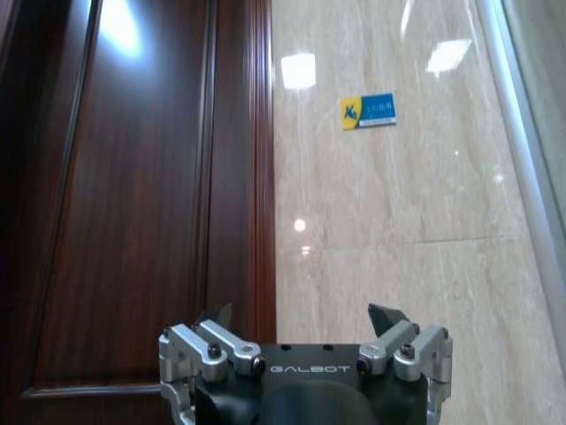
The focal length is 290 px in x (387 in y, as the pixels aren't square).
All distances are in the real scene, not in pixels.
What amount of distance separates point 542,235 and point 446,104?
0.912 feet

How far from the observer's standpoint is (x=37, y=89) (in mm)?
916

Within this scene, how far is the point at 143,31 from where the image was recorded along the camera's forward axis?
3.020ft

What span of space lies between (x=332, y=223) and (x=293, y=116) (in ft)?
0.744

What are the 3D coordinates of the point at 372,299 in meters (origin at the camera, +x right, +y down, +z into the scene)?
(0.172, 0.125, 0.565)

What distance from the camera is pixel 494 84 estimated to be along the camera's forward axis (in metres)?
0.665

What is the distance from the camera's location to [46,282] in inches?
29.81

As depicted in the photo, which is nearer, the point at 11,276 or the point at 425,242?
the point at 425,242

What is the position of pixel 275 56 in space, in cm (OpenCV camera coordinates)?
(-2.6, -30.7, 73.7)

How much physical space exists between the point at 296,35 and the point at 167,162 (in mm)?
434

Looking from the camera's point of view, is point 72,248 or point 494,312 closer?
point 494,312

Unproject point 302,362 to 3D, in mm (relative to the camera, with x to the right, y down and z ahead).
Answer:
(8, 51, 131)

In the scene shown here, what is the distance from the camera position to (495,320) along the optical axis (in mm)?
528

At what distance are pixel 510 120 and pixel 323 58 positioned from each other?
43.4 centimetres

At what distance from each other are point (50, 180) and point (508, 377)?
1165mm

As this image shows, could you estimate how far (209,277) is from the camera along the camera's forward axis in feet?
2.324

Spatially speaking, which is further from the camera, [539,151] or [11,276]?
[11,276]

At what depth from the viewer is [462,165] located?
0.616 meters

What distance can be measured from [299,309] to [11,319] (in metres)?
0.755

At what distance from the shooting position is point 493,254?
1.834ft

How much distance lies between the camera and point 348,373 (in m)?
0.126
